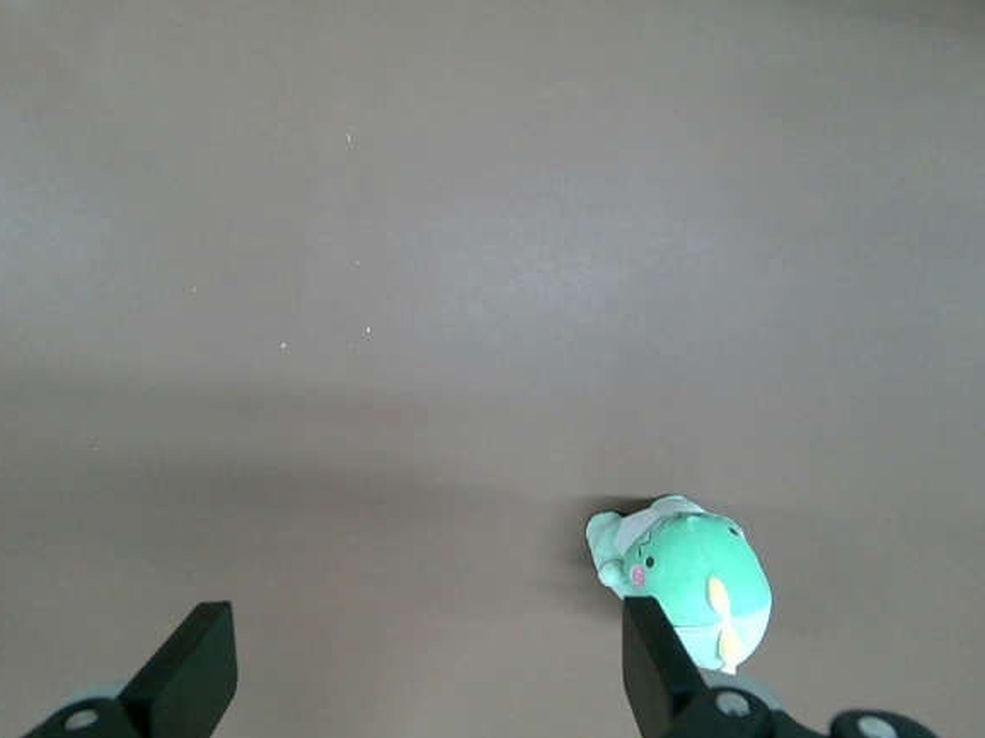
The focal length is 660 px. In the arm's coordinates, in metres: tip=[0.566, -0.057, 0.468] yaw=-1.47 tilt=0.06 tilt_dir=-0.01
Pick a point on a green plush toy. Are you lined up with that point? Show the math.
Green plush toy: pixel (679, 554)
Where the gripper would land: (453, 404)
Error right in the image: about 0.164 m
Error up in the image: about -0.094 m
Image right, in the arm's axes = (cos(yaw), sin(yaw)) = (cos(-1.47), sin(-1.47)) = (0.101, -0.995)
Image up, in the arm's axes = (-sin(yaw), cos(yaw)) = (0.995, 0.101)
Move = error right * image right + error up * image up = 0.164 * (0.101, -0.995) + (-0.094) * (0.995, 0.101) = (-0.077, -0.173) m
Goal = tip + move = (0.566, -0.057) + (-0.077, -0.173) = (0.489, -0.230) m
Distance to move = sqrt((-0.077)^2 + (-0.173)^2) = 0.189 m
Lined up (within 0.02 m)? 0.189 >= 0.02, so no
